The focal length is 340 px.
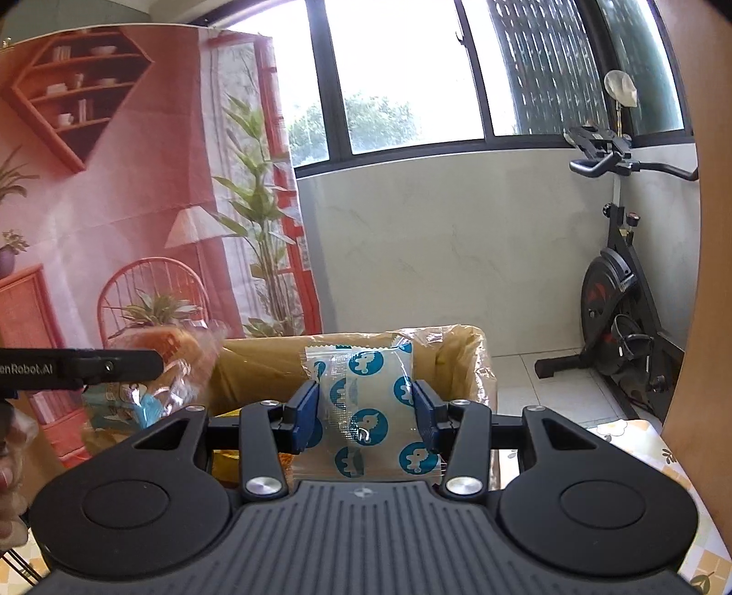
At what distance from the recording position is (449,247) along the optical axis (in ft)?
5.05

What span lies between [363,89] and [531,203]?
1024mm

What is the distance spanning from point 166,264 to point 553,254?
1617 millimetres

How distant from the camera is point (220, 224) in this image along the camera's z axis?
1154 mm

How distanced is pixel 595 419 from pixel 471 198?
108.6 centimetres

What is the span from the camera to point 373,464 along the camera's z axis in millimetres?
118

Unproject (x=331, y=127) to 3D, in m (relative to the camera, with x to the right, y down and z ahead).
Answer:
(-0.171, -0.915, 1.607)

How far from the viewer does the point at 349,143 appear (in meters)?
1.62

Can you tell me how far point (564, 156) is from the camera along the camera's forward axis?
1.27 meters

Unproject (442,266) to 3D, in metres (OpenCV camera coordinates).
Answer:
(0.367, -0.172, 1.575)

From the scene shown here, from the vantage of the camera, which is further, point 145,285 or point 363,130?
point 363,130

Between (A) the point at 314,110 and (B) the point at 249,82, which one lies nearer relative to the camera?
(B) the point at 249,82

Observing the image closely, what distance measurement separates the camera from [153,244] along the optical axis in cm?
96.5

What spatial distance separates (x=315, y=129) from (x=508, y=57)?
1.10 meters

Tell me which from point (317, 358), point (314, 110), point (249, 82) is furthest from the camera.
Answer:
point (314, 110)

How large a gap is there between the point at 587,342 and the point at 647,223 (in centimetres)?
58.8

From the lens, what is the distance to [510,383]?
4.650 ft

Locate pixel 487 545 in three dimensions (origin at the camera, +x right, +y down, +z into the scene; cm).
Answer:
(1.9, 3.7, 4.0)

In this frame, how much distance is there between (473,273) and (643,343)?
93.2 cm

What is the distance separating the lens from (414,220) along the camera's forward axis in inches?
60.64

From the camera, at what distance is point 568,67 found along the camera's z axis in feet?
4.01

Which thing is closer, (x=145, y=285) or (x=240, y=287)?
(x=145, y=285)

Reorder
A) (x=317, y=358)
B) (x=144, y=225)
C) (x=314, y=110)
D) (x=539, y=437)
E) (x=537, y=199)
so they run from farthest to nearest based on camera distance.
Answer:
(x=314, y=110) > (x=537, y=199) > (x=144, y=225) > (x=317, y=358) > (x=539, y=437)
